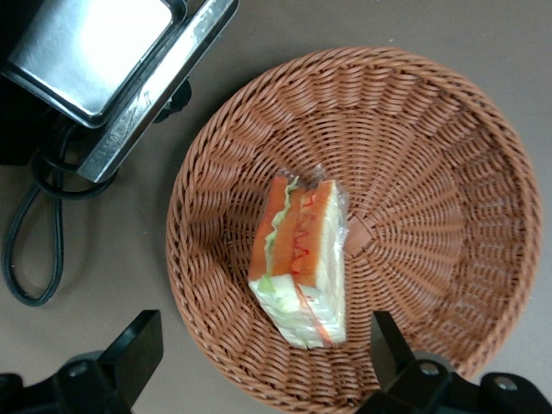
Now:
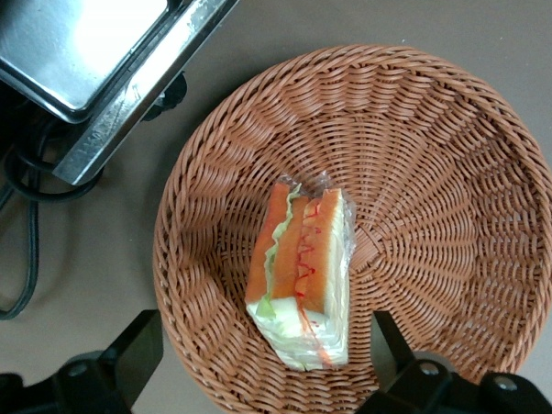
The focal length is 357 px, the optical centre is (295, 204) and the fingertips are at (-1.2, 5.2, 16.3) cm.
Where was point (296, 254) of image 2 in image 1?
[293, 239]
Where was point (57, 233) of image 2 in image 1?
[79, 228]
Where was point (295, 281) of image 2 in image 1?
[292, 261]
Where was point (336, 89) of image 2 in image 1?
[327, 88]
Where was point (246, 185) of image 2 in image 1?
[248, 179]
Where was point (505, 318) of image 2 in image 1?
[492, 296]
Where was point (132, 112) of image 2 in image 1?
[144, 116]
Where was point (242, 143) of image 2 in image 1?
[243, 141]
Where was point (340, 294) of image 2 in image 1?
[334, 274]
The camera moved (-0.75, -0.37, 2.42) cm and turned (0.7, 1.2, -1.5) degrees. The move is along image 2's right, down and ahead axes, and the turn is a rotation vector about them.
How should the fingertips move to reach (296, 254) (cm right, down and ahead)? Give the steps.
In image 1: (293, 239)
Lens distortion: small, but the shift is too small to rely on once the turn is undone
Estimated depth ~ 19.9 cm
Right of the camera = (x - centre x) * depth / focal length = (296 - 295) * 19.9 / 357 = 0.1 cm
Down from the camera = (y - centre y) * depth / focal length = (254 - 204) * 19.9 / 357 = 2.8 cm
From the fingertips = (right, down, depth) - fingertips = (0.1, 2.8, 19.9) - (-1.2, 5.2, 16.3) = (1.3, -2.4, 3.6) cm
Between the fingers? no
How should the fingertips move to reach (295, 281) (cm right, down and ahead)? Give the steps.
In image 1: (292, 261)
Lens distortion: small
With the camera's turn undone = (292, 261) rotated by (-0.7, -1.2, 1.5) degrees = (283, 265)
Shift in y = 265 - 281 = -16 px
Pixels from centre = 265 - 204 = 61 px
Depth = (focal length * move down - pixels from centre * move ahead) / shift = (357 * (-0.37) - 61 * 2.42) / (-16) = (-132.09 - 147.62) / (-16) = -279.71 / (-16) = 17.5 cm
Right of the camera = (x - centre x) * depth / focal length = (295 - 295) * 17.5 / 357 = 0.0 cm
Down from the camera = (y - centre y) * depth / focal length = (281 - 204) * 17.5 / 357 = 3.8 cm
From the fingertips = (right, down, depth) - fingertips = (0.0, 3.8, 17.5) - (-1.2, 5.2, 16.3) = (1.2, -1.4, 1.2) cm
Between the fingers? maybe
